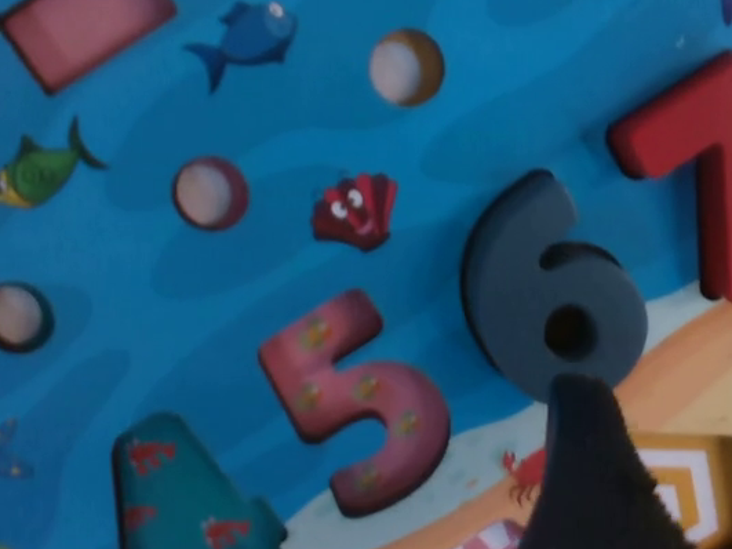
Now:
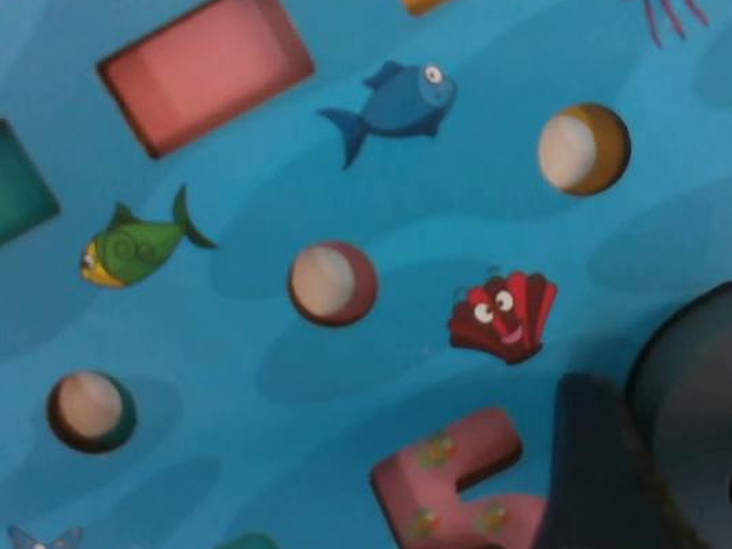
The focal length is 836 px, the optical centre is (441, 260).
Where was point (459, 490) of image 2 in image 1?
[335, 363]
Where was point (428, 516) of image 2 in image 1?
[312, 391]
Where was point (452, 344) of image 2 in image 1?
[316, 237]
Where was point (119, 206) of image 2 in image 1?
[23, 138]
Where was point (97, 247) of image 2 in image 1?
[8, 174]
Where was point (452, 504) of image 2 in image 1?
[332, 377]
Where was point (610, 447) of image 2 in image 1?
on the gripper
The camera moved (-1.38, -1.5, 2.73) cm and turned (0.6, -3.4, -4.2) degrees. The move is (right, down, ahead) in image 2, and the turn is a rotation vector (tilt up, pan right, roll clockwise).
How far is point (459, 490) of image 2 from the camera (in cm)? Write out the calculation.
Match in image 1: (335, 363)
Lens distortion: small
With the camera's turn undone = (335, 363) rotated by (-0.6, 3.4, 4.2) degrees = (377, 365)
Parallax in y = 365 - 490 = -125 px
Pixels from centre = 365 - 260 = 105 px
Depth = (focal length · move down - pixels from centre · move ahead) / parallax = (836 · (-1.5) - 105 · 2.73) / (-125) = (-1254 - 286.65) / (-125) = -1540.65 / (-125) = 12.3 cm
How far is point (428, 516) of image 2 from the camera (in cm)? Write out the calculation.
Match in image 1: (312, 391)
Lens distortion: small
With the camera's turn undone = (312, 391) rotated by (-0.6, 3.4, 4.2) degrees = (353, 391)
Parallax in y = 391 - 516 = -125 px
Pixels from centre = 391 - 260 = 131 px
Depth = (focal length · move down - pixels from centre · move ahead) / parallax = (836 · (-1.5) - 131 · 2.73) / (-125) = (-1254 - 357.63) / (-125) = -1611.63 / (-125) = 12.9 cm
